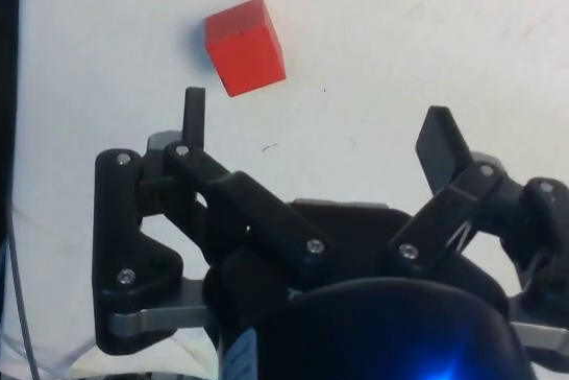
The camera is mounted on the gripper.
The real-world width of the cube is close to two inches.
